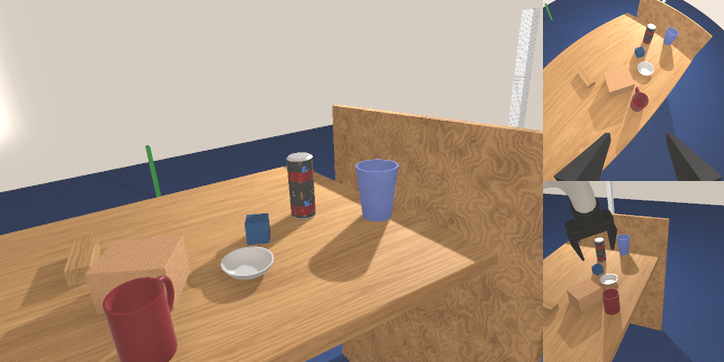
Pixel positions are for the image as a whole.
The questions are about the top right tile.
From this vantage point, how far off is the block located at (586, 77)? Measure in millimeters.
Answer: 500 mm
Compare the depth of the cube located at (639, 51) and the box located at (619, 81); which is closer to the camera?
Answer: the box
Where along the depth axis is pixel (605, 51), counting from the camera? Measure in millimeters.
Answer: 599 mm
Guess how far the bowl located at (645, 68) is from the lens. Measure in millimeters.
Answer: 583 mm
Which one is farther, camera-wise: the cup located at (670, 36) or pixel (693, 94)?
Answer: pixel (693, 94)
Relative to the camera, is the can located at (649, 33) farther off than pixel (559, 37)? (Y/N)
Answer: N
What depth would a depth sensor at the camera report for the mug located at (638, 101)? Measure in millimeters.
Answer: 517 mm
